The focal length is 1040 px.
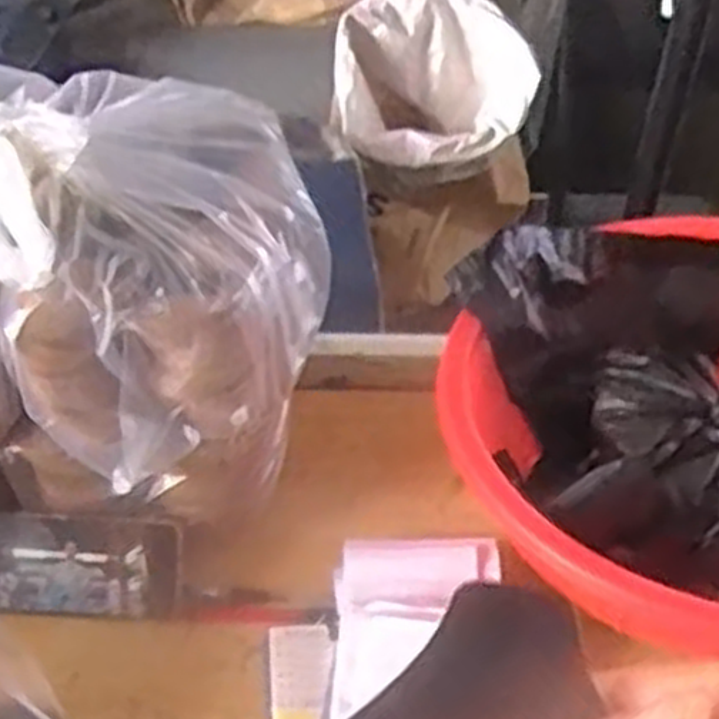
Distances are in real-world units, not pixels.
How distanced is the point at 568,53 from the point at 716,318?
1.331m

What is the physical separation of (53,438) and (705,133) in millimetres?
1799

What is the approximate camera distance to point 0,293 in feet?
2.185

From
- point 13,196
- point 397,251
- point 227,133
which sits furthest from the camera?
point 397,251

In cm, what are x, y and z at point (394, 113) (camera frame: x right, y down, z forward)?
(6.5, -50.2, 228.0)

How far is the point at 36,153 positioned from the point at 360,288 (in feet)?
2.899

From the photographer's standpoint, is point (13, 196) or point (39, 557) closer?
point (13, 196)

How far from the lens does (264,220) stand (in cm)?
77.8

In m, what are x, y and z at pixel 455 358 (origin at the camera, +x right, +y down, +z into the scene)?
(0.071, 0.001, 0.807)

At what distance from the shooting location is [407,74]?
7.182 ft

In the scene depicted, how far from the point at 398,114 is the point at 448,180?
22.7 cm

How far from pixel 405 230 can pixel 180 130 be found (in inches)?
54.44

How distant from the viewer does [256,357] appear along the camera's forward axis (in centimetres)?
74.4

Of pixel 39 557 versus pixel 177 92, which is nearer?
pixel 39 557

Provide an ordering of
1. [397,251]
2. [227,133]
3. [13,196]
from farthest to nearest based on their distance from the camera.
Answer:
[397,251] → [227,133] → [13,196]

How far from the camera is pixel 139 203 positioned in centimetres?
74.5

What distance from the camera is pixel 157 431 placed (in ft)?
2.425

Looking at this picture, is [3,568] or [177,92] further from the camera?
[177,92]

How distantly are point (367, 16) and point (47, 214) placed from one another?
143.0 cm

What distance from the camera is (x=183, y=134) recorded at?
82.6 centimetres

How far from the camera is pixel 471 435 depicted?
0.824 meters

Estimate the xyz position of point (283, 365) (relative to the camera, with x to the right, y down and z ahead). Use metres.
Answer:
(-0.057, 0.005, 0.775)

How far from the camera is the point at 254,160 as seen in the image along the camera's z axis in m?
0.803
